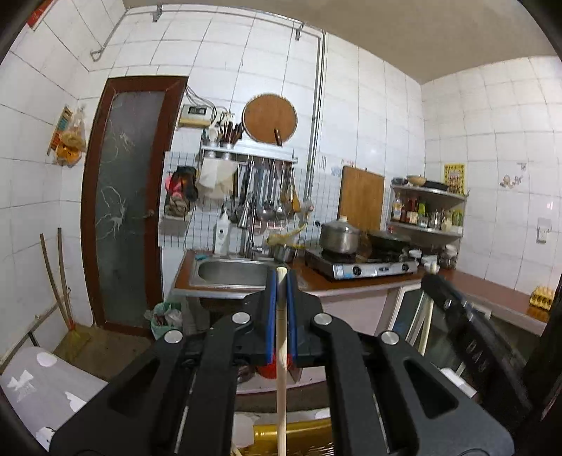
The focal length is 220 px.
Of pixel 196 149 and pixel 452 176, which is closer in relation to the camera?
pixel 196 149

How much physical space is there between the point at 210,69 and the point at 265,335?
62.85 inches

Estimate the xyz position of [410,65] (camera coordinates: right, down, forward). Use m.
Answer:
(1.331, -1.636, 1.479)

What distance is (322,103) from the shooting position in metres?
1.420

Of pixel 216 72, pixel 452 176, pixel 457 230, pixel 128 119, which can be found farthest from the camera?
pixel 452 176

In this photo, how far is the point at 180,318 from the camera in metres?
0.992

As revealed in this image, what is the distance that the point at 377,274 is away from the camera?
1102 millimetres

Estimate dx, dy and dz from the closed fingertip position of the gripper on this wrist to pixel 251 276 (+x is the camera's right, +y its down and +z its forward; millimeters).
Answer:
(-139, 213, 869)

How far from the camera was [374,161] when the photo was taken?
1.626m

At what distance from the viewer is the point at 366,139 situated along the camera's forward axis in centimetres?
157.8

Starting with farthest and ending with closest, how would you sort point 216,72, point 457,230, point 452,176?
point 452,176, point 457,230, point 216,72

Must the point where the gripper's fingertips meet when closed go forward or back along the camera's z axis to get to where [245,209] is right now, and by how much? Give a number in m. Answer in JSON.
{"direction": "forward", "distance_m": 1.065}

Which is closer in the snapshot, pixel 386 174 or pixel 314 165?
pixel 314 165

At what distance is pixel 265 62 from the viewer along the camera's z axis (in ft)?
4.082

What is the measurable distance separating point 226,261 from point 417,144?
208.9 centimetres

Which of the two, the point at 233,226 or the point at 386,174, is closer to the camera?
the point at 233,226

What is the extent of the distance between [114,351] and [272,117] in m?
1.935

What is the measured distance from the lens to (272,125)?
131.7 centimetres

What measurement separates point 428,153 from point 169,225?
242.6cm

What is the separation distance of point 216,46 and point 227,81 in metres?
0.351

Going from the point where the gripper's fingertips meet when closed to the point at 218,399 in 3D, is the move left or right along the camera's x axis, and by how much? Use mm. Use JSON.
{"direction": "left", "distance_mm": 16}

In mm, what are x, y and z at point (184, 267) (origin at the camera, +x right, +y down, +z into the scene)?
(-458, 208, 954)

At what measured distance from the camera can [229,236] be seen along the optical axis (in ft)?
4.295

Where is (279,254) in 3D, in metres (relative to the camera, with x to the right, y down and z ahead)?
(-0.006, 0.186, 1.336)

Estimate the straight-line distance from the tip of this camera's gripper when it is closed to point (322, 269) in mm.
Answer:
1027

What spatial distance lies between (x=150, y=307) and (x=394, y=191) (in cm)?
215.9

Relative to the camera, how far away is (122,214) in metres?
1.127
